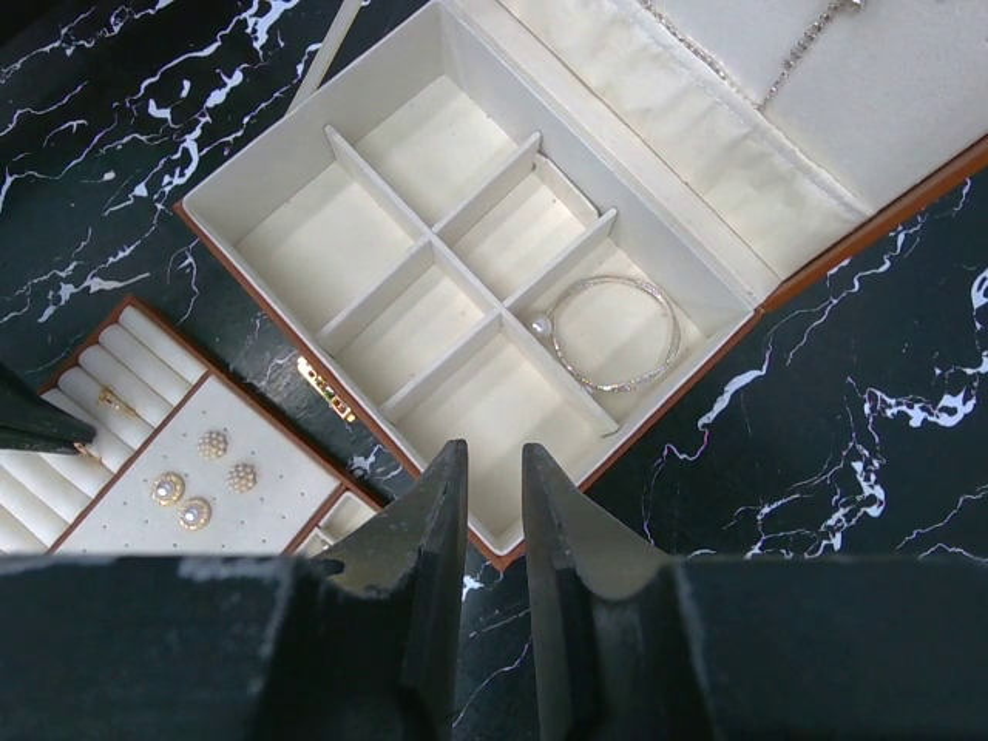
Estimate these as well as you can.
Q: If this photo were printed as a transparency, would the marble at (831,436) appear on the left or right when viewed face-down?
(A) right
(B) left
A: B
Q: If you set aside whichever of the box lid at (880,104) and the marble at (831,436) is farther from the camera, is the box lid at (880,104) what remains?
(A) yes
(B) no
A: A
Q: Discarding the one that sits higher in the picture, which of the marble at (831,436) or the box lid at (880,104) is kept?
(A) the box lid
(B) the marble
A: B
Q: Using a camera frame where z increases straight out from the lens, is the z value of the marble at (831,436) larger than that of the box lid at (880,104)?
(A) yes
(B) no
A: A
